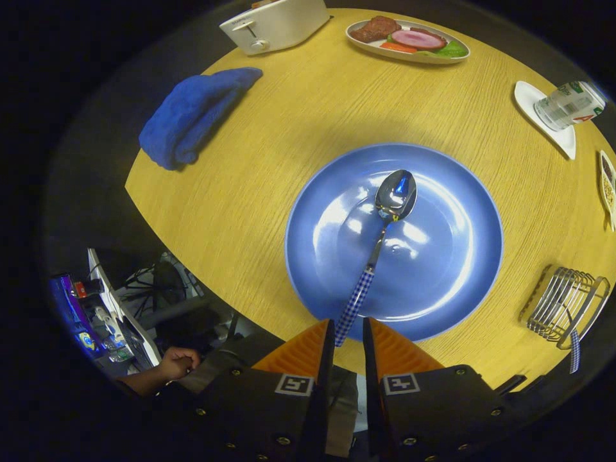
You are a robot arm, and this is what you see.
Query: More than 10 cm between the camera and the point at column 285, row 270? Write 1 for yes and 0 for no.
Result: 1
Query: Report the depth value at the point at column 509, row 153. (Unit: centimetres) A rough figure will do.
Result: Approx. 14 cm
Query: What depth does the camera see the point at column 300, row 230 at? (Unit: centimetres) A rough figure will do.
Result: Approx. 19 cm
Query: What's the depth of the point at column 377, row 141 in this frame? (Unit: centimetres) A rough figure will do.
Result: Approx. 19 cm
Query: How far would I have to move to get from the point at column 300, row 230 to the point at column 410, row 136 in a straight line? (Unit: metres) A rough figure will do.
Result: Approx. 0.16 m
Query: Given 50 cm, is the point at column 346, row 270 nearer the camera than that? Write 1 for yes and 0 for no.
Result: 1
